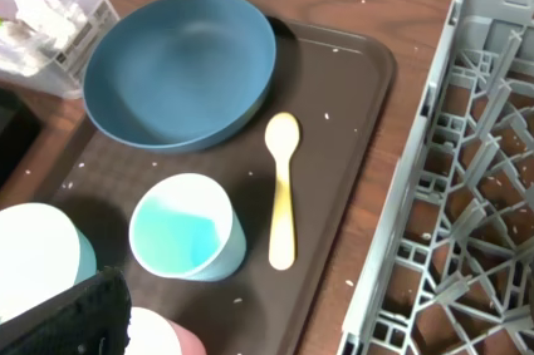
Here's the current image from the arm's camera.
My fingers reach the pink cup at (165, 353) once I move 9.9 cm left, 15.1 cm down and 10.7 cm forward.
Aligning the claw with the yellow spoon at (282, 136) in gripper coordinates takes 4.2 cm left and 8.5 cm down.
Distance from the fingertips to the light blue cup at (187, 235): 27.0 cm.
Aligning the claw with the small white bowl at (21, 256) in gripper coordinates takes 27.4 cm left and 16.8 cm down.
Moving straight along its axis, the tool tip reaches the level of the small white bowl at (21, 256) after 22.1 cm.
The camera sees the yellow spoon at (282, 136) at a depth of 41.2 cm.
